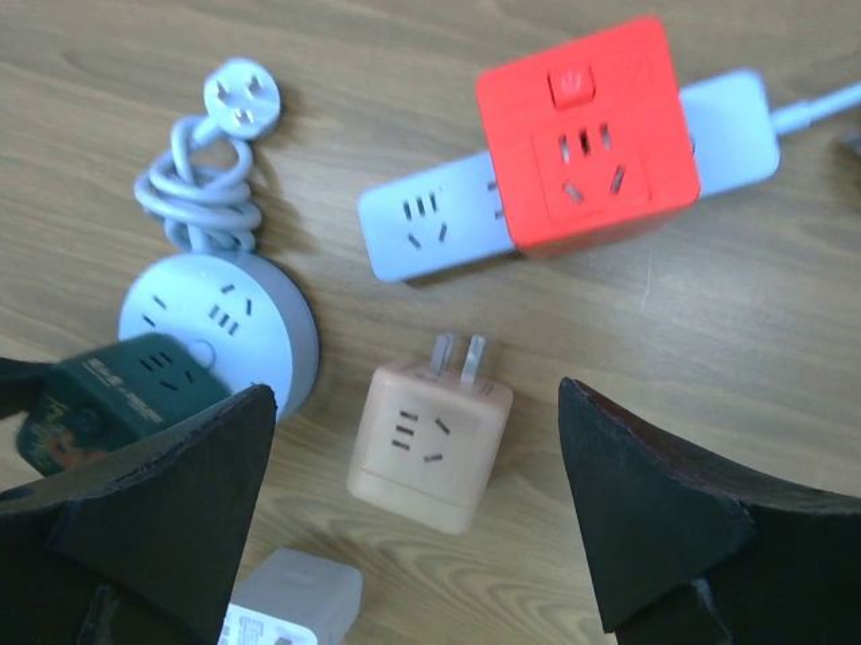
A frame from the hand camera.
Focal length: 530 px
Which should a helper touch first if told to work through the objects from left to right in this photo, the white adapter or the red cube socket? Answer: the white adapter
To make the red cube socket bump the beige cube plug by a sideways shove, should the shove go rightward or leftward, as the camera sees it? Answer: leftward
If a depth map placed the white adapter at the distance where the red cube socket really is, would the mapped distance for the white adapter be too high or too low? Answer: too low
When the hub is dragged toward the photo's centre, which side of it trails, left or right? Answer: left
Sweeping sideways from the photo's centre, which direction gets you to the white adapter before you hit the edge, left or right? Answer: left
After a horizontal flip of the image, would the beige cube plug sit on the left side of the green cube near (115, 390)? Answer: yes
